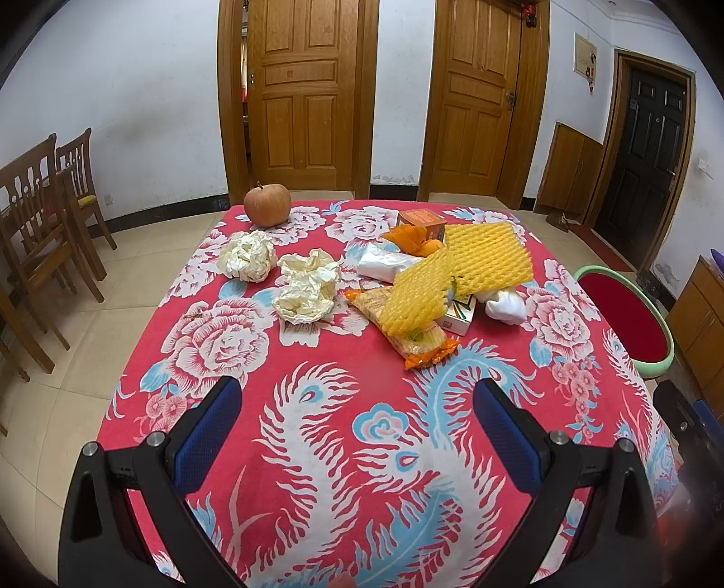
Can you estimate how far the spot at pixel (x=297, y=528) is from the table @ (x=343, y=362)? Answer in centimetres. Number only.
13.1

Can you estimate how far the spot at pixel (x=312, y=66) is from the spot at pixel (x=244, y=171)? Answer in centimetres. Number only.
90.4

Can you estimate how far the spot at pixel (x=534, y=156) is from the spot at pixel (x=455, y=367)? Answer in centimetres. Number only.
236.3

Can you estimate how far the spot at pixel (x=476, y=236) is from the spot at pixel (x=359, y=238)? Answer in centimetres. Number only.
16.4

